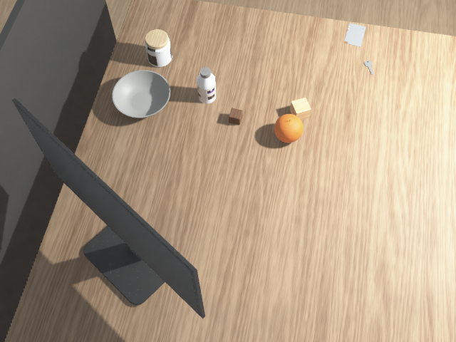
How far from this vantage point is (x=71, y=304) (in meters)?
1.418

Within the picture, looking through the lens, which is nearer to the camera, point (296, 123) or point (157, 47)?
point (296, 123)

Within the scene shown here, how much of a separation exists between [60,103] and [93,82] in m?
0.273

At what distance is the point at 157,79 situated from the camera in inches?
67.21

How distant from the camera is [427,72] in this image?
1.748 meters

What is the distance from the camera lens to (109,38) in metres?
2.103

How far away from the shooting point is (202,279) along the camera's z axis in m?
1.445

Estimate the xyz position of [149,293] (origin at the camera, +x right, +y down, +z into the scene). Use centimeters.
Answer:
(-19.5, 30.3, 141.9)

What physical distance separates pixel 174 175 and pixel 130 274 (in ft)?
0.997

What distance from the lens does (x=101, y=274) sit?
1454 mm

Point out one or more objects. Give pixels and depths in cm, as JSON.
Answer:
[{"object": "monitor", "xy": [125, 225], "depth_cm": 119.8}]

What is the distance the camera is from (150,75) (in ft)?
5.606

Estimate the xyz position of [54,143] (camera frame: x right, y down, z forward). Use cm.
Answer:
(-34.9, -5.5, 115.1)

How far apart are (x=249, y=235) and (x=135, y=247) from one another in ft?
1.088

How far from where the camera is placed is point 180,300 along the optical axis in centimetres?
142.0

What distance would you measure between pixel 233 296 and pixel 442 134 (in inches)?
30.17

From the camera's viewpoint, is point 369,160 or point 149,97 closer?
point 369,160

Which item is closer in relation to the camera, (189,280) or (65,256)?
(189,280)
